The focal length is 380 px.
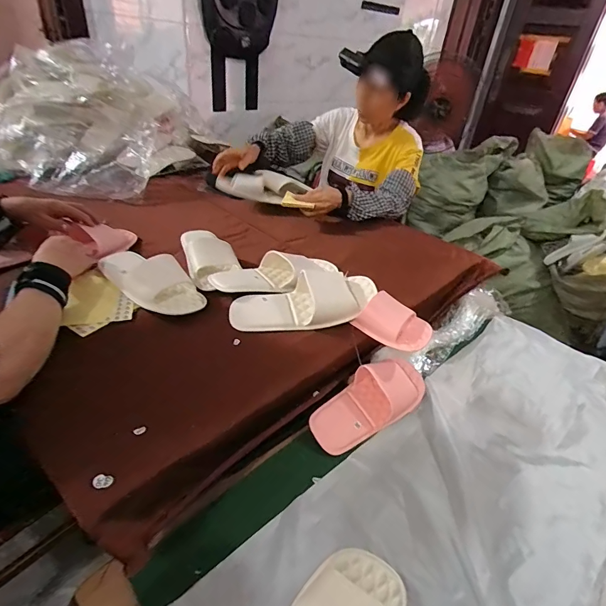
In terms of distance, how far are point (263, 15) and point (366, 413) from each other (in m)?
2.58

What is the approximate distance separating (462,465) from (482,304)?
1.527 feet

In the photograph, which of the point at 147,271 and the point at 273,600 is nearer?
the point at 273,600

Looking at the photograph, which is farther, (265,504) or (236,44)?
(236,44)

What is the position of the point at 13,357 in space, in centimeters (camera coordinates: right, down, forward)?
(-38.2, 7.2, 50.8)

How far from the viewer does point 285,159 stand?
50.07 inches

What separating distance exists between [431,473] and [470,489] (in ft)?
0.18

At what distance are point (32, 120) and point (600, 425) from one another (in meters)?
1.50

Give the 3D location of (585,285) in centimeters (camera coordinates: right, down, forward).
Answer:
(134.8, -8.2, 183.5)

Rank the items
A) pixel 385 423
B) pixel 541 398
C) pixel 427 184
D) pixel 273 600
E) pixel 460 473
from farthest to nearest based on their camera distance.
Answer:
pixel 427 184 > pixel 541 398 > pixel 385 423 > pixel 460 473 > pixel 273 600

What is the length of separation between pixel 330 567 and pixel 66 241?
698mm

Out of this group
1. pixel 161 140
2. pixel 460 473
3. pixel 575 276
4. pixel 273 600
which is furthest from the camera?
pixel 575 276

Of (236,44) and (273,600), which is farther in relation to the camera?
(236,44)

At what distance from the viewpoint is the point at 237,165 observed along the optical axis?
1.05m

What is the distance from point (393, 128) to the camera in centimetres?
123.6

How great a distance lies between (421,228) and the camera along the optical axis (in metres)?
2.62

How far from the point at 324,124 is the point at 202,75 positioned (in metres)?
1.14

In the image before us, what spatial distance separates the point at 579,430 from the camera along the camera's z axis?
67.3cm

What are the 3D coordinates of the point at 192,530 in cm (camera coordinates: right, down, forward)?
(-14.0, 28.7, 48.5)

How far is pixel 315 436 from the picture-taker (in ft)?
1.95

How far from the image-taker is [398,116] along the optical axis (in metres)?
1.21

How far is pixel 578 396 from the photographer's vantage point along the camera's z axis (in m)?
0.73

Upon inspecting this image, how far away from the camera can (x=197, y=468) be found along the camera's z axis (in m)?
0.47
